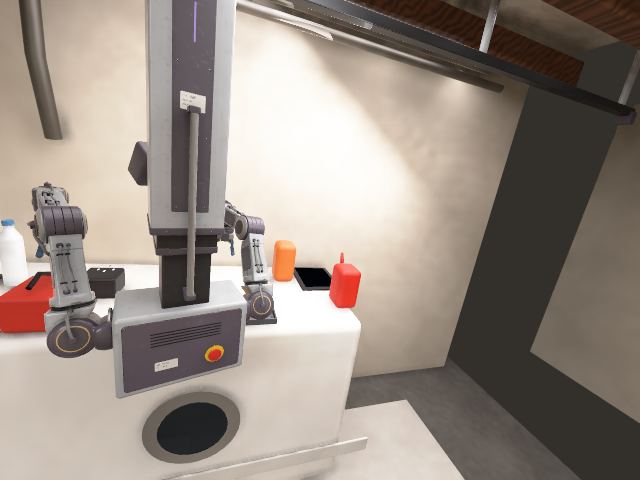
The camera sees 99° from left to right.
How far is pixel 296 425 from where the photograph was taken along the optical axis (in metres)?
1.288

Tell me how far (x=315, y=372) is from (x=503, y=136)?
2.049m

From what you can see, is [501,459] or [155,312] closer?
[155,312]

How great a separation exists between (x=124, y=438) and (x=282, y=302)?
0.771 metres

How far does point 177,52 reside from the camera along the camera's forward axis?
51.1 cm

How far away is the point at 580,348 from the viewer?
2.568 meters

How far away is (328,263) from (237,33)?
53.08 inches

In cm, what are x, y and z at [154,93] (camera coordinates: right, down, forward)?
(-30.9, -27.3, 51.2)

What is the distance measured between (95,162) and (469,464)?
264.6 centimetres

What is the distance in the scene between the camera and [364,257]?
6.305 feet

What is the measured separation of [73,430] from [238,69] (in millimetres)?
1646

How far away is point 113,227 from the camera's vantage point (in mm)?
1405

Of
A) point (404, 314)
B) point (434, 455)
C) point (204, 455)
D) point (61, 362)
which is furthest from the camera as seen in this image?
point (404, 314)

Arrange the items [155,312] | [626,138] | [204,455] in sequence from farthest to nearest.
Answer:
[626,138], [204,455], [155,312]

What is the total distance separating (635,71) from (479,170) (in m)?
0.835

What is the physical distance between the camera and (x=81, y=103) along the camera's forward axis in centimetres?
123.0

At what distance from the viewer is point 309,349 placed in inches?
46.68

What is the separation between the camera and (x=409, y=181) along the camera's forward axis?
1.858 m

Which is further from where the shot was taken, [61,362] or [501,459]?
[501,459]

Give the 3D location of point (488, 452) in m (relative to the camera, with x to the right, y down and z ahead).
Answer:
(1.078, 1.360, 1.758)

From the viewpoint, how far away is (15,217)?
127.3cm

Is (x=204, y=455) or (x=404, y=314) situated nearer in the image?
(x=204, y=455)

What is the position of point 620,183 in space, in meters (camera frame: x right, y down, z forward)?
(2.588, -0.487, 2.367)
